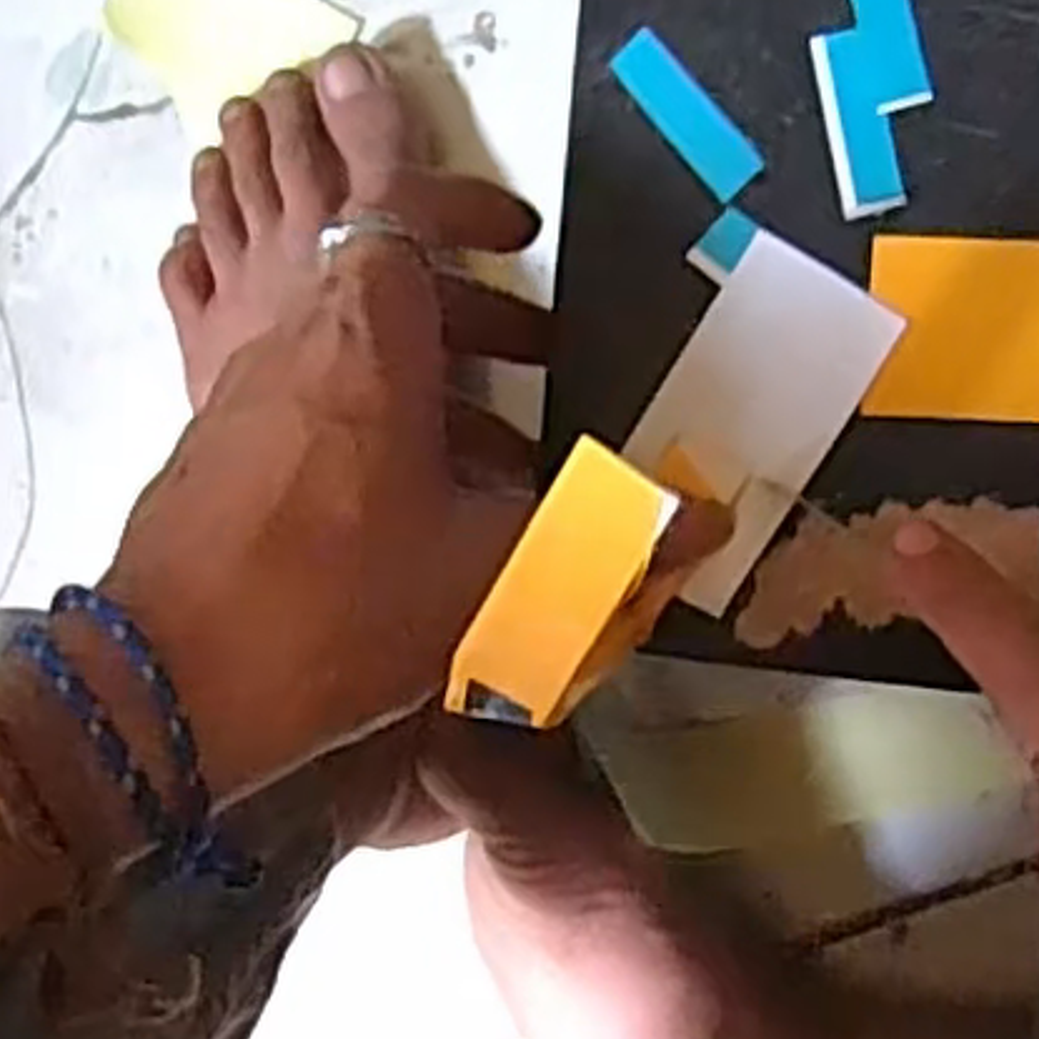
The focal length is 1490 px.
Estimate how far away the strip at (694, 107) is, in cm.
33.4
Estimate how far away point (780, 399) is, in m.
0.34
